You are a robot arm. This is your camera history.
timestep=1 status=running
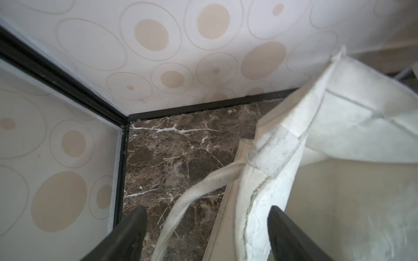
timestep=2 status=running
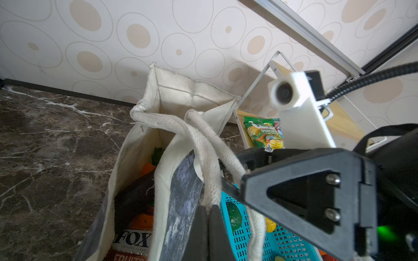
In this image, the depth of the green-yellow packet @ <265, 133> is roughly 43.0cm.
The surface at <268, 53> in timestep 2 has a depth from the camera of 50.8cm.
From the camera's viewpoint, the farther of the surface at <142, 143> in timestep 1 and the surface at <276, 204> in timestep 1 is the surface at <142, 143> in timestep 1.
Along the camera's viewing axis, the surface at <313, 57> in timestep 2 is 55.7cm out.
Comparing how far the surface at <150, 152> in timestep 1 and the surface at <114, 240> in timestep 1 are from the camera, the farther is the surface at <150, 152> in timestep 1.
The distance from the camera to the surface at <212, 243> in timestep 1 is 31.6cm.
